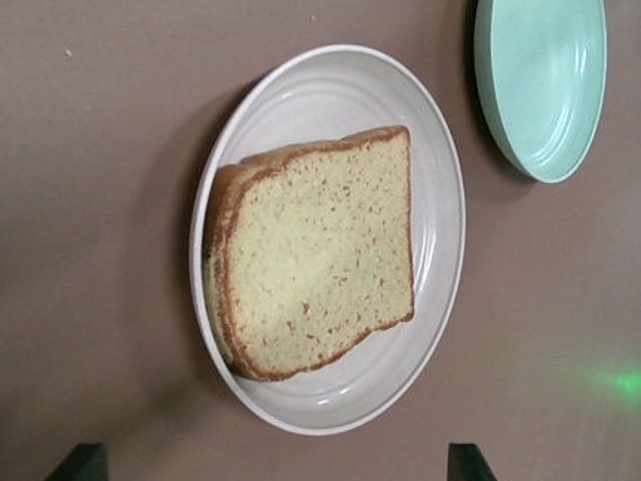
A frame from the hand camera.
<question>Determine if the bread slice sits right or left of the blue plate at 540,45 in the picture.</question>
<answer>left</answer>
<question>To put the blue plate at 540,45 at the bread slice, which way in the frame must it move? Answer with up or down.</question>
<answer>down</answer>
<question>Which way does the blue plate at 540,45 need to move relative to the camera to reach the bread slice, farther or closer?</question>
<answer>closer</answer>
